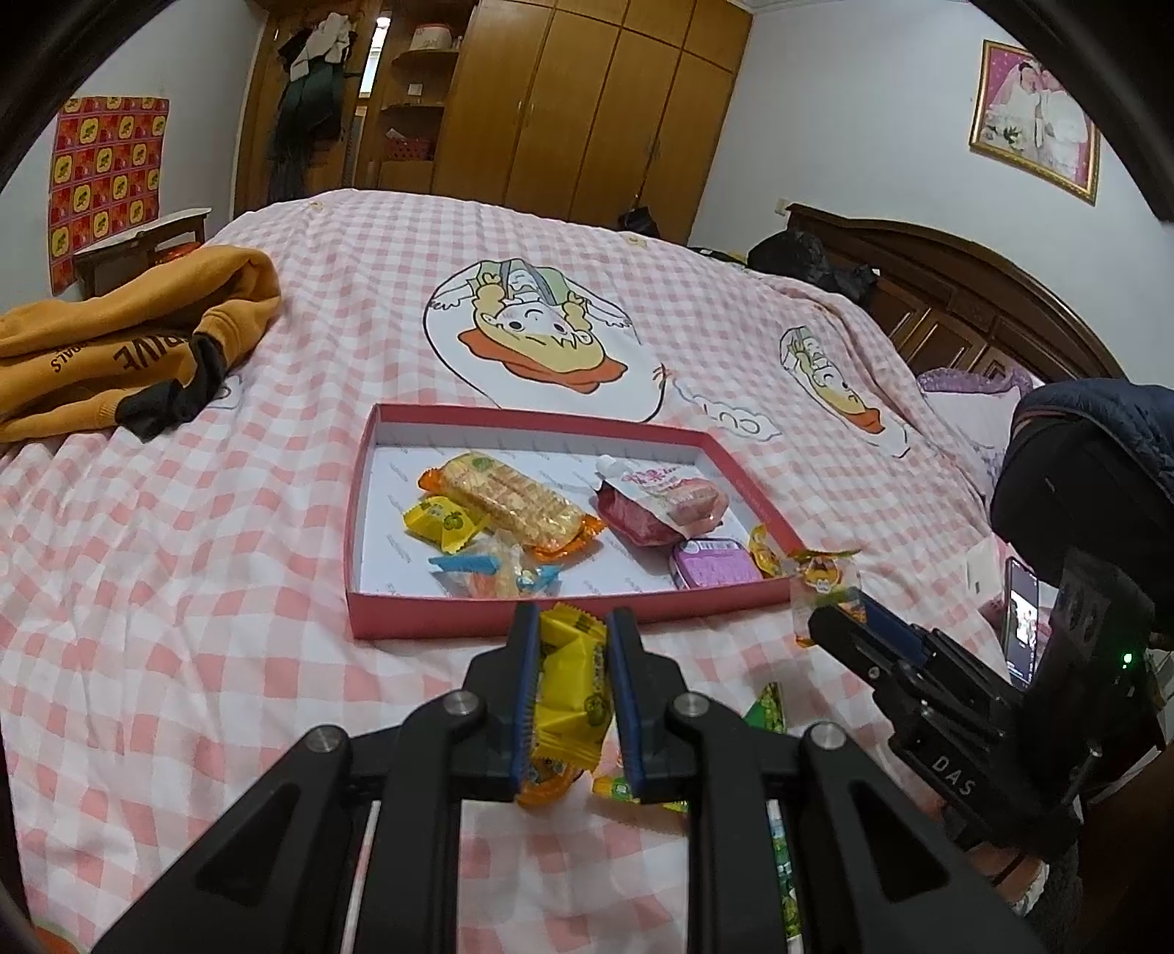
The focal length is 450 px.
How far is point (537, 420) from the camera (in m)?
0.340
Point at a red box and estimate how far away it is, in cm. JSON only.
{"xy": [393, 597], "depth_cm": 17.2}
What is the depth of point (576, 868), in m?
0.131
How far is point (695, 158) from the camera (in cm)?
212.8
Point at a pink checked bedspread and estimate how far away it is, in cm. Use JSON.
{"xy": [242, 498], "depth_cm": 20.9}
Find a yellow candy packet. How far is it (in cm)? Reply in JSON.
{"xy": [442, 521], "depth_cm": 23.4}
